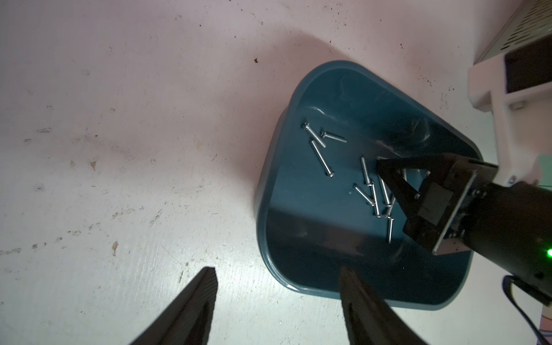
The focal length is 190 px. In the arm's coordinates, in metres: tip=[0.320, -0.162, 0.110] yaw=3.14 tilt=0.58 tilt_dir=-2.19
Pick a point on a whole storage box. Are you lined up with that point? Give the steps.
Whole storage box: at (262, 209)
Where the gripper would land: (258, 252)
Gap right in the image ~ 0.003 m
Gap up in the image ~ 0.026 m
Image right, in the arm's axes = (cos(yaw), sin(yaw)) = (cos(3.14), sin(3.14)) = (-1.000, 0.002)
Image up, in the arm's axes = (-sin(yaw), cos(yaw)) = (-0.002, -1.000)
Move = gap right * image right + gap up * image up = 0.003 * (-1.000, 0.002) + 0.026 * (-0.002, -1.000) = (-0.003, -0.026) m
New position = tip + move = (0.320, -0.162) + (-0.003, -0.026) = (0.317, -0.188) m
Length of the move = sqrt((-0.003)**2 + (-0.026)**2) = 0.026 m
Lined up (within 0.02 m)? 0.026 >= 0.02, so no
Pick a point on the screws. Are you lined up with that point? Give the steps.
Screws: at (320, 156)
Where the gripper would land: (258, 252)
Gap right in the image ~ 0.084 m
Gap up in the image ~ 0.063 m
Image right, in the arm's axes = (cos(yaw), sin(yaw)) = (cos(3.14), sin(3.14)) = (-1.000, 0.002)
Image up, in the arm's axes = (-sin(yaw), cos(yaw)) = (-0.002, -1.000)
Move = gap right * image right + gap up * image up = 0.084 * (-1.000, 0.002) + 0.063 * (-0.002, -1.000) = (-0.084, -0.063) m
New position = tip + move = (0.320, -0.162) + (-0.084, -0.063) = (0.236, -0.225) m
Length of the move = sqrt((-0.084)**2 + (-0.063)**2) = 0.105 m
Lined up (within 0.02 m)? 0.105 >= 0.02, so no
